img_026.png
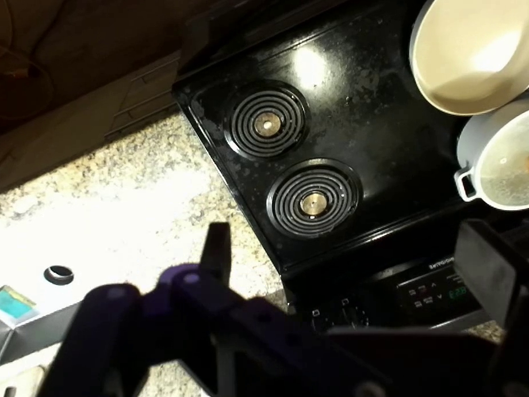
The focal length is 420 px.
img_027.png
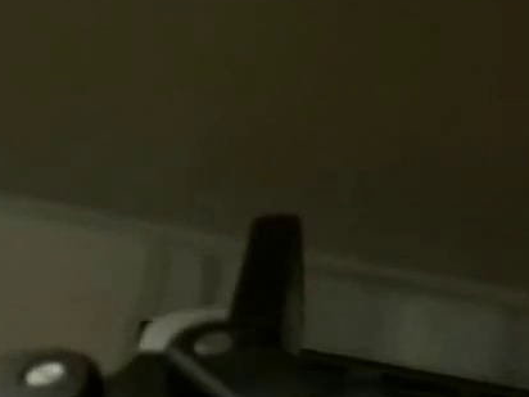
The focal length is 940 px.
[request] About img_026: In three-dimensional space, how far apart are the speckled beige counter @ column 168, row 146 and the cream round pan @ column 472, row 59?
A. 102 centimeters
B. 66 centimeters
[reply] B
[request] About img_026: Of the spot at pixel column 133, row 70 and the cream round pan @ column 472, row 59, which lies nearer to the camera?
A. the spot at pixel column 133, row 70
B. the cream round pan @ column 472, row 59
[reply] B
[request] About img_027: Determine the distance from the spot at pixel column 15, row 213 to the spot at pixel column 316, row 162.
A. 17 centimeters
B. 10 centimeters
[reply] B
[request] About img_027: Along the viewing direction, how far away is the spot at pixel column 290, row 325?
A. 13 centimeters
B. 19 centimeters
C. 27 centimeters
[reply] A
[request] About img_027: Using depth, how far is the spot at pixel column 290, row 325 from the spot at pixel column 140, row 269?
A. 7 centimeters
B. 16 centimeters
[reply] B
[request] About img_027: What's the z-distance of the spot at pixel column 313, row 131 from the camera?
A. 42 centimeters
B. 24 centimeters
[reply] B
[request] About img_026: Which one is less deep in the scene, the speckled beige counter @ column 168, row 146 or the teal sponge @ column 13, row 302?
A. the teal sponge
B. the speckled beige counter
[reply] B
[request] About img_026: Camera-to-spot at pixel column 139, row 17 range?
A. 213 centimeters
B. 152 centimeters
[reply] B
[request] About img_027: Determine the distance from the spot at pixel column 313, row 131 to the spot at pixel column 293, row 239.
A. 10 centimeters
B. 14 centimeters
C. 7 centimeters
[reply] A
